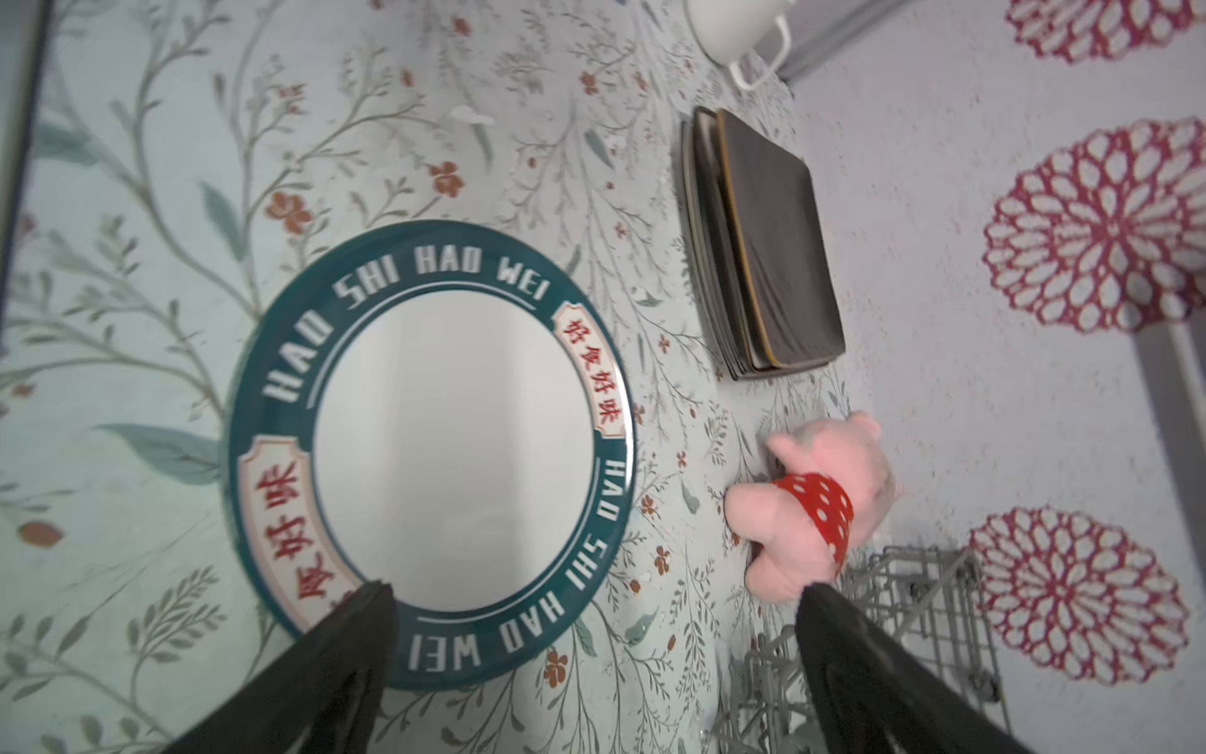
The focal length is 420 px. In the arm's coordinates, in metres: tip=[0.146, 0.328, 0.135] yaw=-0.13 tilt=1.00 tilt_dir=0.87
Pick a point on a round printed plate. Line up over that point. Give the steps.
Round printed plate: at (433, 441)
Going straight down, the gripper lands at: (425, 568)
Error right in the image ≈ 0.000 m
Error up in the image ≈ 0.048 m
Image right, in the arm's axes = (cos(yaw), sin(yaw)) = (cos(-0.13), sin(-0.13)) = (0.992, -0.130)
Image up, in the arm's axes = (-sin(yaw), cos(yaw)) = (0.130, 0.992)
Move = error right · image right + error up · image up = 0.000 · (0.992, -0.130) + 0.048 · (0.130, 0.992) = (0.006, 0.048) m
Goal = tip + move = (0.146, 0.328) + (0.006, 0.048) = (0.152, 0.376) m
Length of the move = √(0.006² + 0.048²) = 0.048 m
Lined up before the move (within 0.02 m)? 0.048 ≥ 0.02, so no
